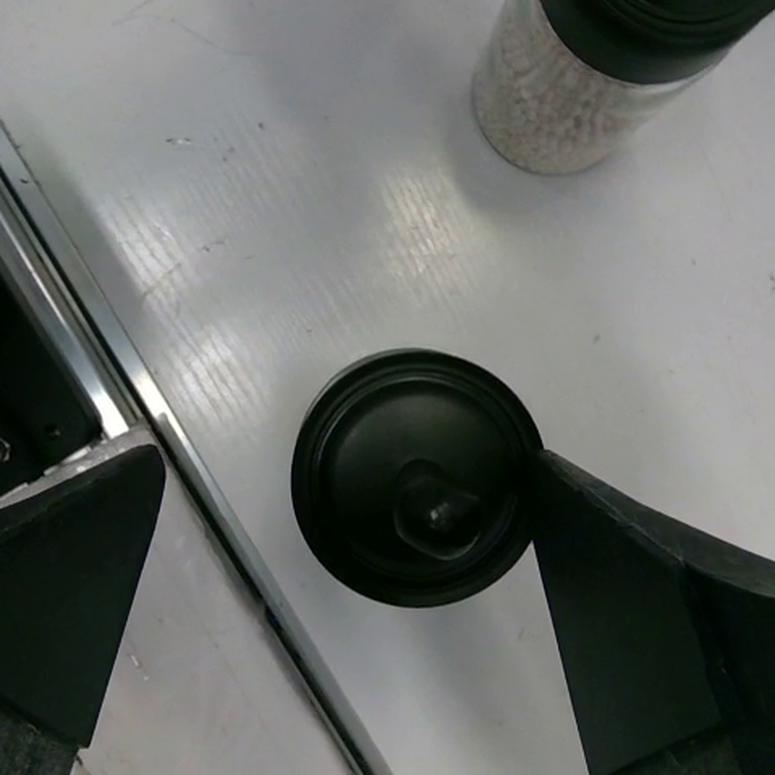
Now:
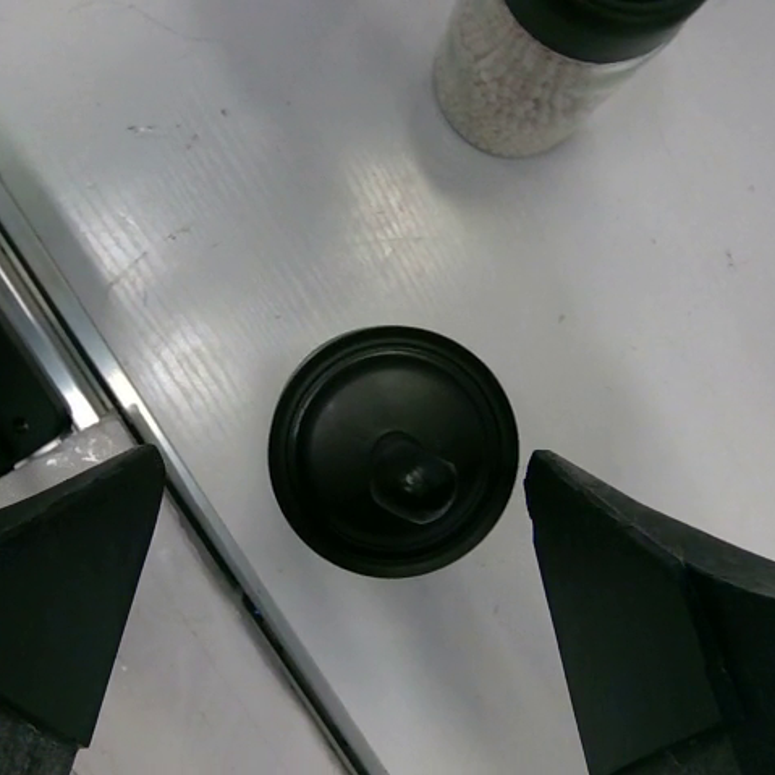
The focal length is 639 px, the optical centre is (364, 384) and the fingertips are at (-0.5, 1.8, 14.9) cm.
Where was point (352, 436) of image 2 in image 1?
[376, 462]
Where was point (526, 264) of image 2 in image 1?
[562, 283]
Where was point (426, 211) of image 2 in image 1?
[461, 227]
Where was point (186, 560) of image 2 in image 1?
[210, 572]
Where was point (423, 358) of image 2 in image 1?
[448, 384]
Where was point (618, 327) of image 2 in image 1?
[655, 349]
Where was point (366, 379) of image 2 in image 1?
[391, 405]
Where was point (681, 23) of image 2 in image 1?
[730, 47]
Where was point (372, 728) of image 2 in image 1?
[389, 745]
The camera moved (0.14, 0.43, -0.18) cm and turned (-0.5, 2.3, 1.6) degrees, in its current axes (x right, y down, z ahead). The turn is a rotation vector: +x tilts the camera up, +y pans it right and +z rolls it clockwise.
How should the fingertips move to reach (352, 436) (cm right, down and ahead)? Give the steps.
Same point in image 1: (376, 462)
Lens distortion: small
Corrected for the turn = (376, 462) rotated by (0.5, -2.3, -1.6) degrees = (352, 456)
Parallax in y = 456 - 436 = 20 px
Pixels from centre = 456 - 384 = 72 px
Depth = (focal length · move down - pixels from centre · move ahead) / parallax = (639 · 0.43 - 72 · (-0.18)) / 20 = (274.77 - (-12.96)) / 20 = 287.73 / 20 = 14.4 cm
Right of the camera = (x - centre x) · depth / focal length = (352 - 364) · 14.4 / 639 = -0.3 cm
Down from the camera = (y - centre y) · depth / focal length = (436 - 384) · 14.4 / 639 = 1.2 cm
From the fingertips = (right, down, depth) - fingertips = (-0.3, 1.2, 14.4) - (-0.5, 1.8, 14.9) = (0.2, -0.6, -0.5) cm
If I closed now, would that point be between the fingertips? yes
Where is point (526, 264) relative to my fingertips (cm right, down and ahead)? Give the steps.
Same point in image 1: (562, 283)
Lens distortion: small
Corrected for the turn = (562, 283) rotated by (0.5, -2.3, -1.6) degrees = (532, 273)
Parallax in y = 273 - 264 = 9 px, too small to triangulate
Depth ≈ 26.0 cm
Right of the camera = (x - centre x) · depth / focal length = (526 - 364) · 26.0 / 639 = 6.6 cm
Down from the camera = (y - centre y) · depth / focal length = (264 - 384) · 26.0 / 639 = -4.9 cm
From the fingertips = (right, down, depth) - fingertips = (6.6, -4.9, 26.0) - (-0.5, 1.8, 14.9) = (7.1, -6.7, 11.1) cm
If I closed now, would that point be between the fingertips? no
